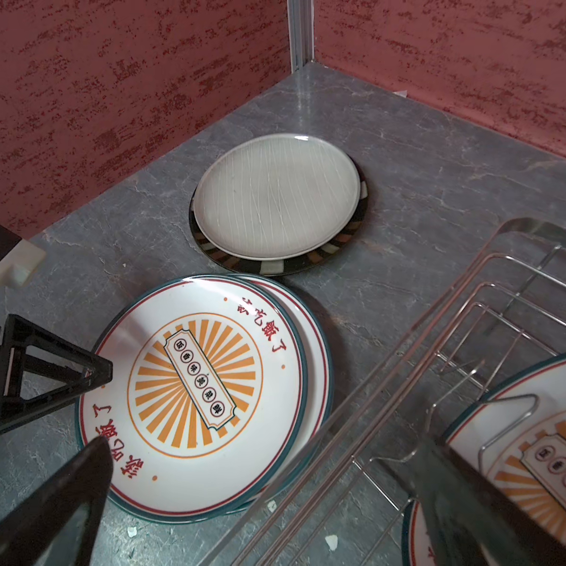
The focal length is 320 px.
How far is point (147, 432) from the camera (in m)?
0.274
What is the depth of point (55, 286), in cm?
41.4
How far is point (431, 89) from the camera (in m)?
0.501
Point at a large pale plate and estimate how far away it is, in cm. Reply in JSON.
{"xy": [209, 462], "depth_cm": 25.6}
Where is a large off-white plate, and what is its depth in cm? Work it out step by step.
Location: (278, 193)
Endpoints: (197, 223), (356, 170)
Span in pixels = √((356 - 197)² + (223 - 170)²) = 168 px
True span ≈ 20.4 cm
Depth = focal length × true span / span in pixels = 320 × 20.4 / 168 = 38.9 cm
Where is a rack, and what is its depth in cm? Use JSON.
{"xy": [548, 293], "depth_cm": 30.6}
